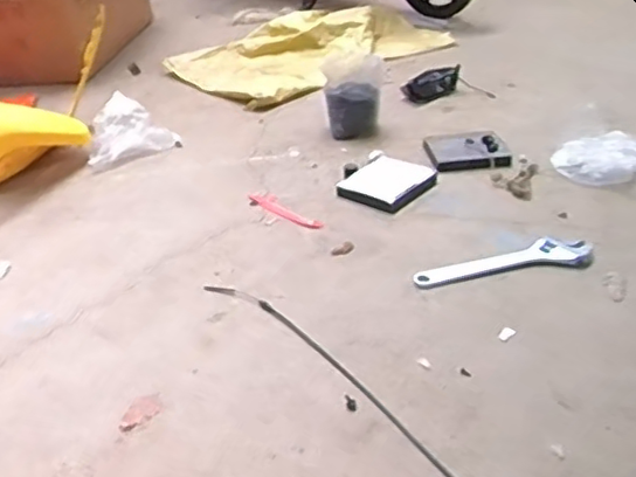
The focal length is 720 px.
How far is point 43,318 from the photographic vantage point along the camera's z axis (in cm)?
133.5

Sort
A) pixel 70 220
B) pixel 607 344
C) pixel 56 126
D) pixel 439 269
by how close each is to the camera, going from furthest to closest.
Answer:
pixel 56 126 > pixel 70 220 > pixel 439 269 > pixel 607 344

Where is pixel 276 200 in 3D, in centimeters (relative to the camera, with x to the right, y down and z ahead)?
(-9.8, -9.0, 169.8)

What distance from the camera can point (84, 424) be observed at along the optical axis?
3.600ft

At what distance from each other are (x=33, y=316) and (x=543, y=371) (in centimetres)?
91.2

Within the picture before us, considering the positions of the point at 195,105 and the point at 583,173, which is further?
the point at 195,105

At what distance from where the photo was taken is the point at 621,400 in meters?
1.037

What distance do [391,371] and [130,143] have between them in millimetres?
1085

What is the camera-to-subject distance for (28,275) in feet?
4.801

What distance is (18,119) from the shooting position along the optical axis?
175.8cm

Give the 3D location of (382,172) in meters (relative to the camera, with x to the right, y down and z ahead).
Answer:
(0.155, -0.158, 1.717)

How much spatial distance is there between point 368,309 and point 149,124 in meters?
0.950

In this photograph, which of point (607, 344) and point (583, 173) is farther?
point (583, 173)

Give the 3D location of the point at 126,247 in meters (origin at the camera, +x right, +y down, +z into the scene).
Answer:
(-0.403, 0.018, 1.520)

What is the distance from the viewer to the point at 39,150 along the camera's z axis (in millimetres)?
1899

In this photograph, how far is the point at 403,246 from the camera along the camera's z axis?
148.2 centimetres

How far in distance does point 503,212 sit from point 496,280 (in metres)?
0.277

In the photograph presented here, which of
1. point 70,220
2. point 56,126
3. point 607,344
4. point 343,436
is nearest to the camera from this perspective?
point 343,436

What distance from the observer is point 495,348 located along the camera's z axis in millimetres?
1197

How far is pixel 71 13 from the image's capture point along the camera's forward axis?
2.404m

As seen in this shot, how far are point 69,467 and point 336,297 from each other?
55.0 centimetres

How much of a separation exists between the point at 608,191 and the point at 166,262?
3.242ft

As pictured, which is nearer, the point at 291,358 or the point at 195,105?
the point at 291,358
